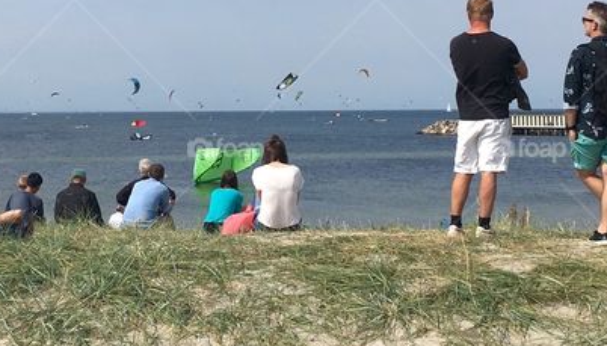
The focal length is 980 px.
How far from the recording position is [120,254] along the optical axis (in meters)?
7.16

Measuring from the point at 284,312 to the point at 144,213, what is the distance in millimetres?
4325

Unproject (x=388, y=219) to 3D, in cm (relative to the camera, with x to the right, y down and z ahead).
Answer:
(240, 133, 2877)

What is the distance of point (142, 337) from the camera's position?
6.17 metres

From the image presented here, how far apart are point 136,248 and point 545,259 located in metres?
3.02

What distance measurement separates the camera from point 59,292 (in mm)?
6663

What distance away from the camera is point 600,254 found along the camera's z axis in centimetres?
776

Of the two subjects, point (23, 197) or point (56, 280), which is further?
point (23, 197)

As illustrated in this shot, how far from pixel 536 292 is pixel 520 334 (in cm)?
54

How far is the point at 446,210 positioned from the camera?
30.7m

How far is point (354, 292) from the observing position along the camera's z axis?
6670 mm

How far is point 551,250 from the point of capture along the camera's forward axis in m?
7.83

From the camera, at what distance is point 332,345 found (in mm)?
6154

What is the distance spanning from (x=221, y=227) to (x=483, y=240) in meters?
3.28

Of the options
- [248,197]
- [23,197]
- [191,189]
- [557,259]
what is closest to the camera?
[557,259]

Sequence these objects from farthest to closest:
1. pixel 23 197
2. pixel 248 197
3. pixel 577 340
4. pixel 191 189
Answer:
pixel 191 189 → pixel 248 197 → pixel 23 197 → pixel 577 340

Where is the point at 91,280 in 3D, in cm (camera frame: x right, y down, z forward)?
(-146, 74, 668)

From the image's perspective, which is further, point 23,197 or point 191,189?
point 191,189

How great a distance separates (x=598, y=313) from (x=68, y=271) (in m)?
3.54

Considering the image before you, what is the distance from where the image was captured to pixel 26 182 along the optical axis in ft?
33.8

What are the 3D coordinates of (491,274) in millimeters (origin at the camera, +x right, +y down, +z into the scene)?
(1274, 688, 6981)

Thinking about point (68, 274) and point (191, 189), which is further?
point (191, 189)

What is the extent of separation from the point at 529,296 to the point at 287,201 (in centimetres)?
337
